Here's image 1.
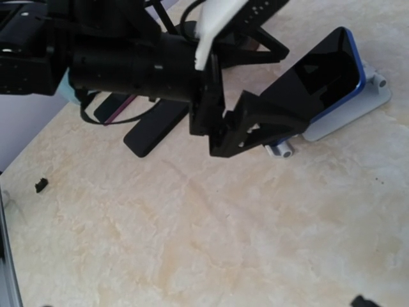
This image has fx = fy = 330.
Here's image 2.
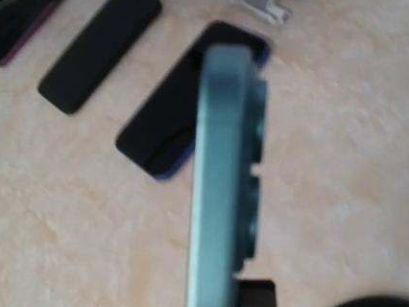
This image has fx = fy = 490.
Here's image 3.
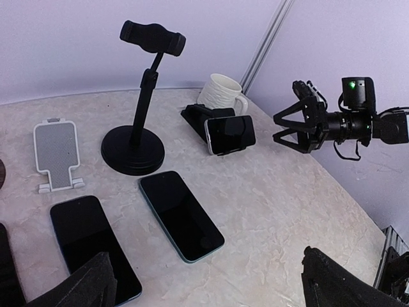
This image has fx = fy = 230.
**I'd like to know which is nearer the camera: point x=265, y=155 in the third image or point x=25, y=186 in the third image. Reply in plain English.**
Between point x=265, y=155 in the third image and point x=25, y=186 in the third image, the one more in the foreground is point x=25, y=186 in the third image.

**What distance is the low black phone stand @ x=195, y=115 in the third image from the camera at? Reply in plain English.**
The distance from the camera to the low black phone stand @ x=195, y=115 in the third image is 51.5 cm.

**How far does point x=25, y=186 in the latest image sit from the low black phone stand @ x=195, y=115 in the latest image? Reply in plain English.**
Going straight from the low black phone stand @ x=195, y=115 in the latest image to point x=25, y=186 in the latest image covers 37.8 cm.

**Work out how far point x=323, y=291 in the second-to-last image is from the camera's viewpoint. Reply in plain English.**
The distance between the camera and point x=323, y=291 in the second-to-last image comes out to 30.6 cm.

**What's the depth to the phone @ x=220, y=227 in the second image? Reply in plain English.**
Along the camera's viewing axis, the phone @ x=220, y=227 in the second image is 8.4 cm out.

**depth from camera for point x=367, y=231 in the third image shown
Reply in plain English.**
The depth of point x=367, y=231 in the third image shown is 46.2 cm.

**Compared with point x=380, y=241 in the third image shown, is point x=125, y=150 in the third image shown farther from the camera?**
no

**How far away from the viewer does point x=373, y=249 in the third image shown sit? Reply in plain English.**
From where the picture was taken, point x=373, y=249 in the third image shown is about 41.8 cm away.

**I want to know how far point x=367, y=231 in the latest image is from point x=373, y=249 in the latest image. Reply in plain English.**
The distance of point x=367, y=231 in the latest image from point x=373, y=249 in the latest image is about 5.5 cm.

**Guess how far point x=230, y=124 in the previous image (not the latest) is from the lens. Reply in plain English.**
The depth at point x=230, y=124 in the previous image (not the latest) is 8.4 cm.

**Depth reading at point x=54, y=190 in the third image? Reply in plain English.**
Point x=54, y=190 in the third image sits 26.0 cm from the camera.

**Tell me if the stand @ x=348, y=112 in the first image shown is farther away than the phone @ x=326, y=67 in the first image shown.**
yes

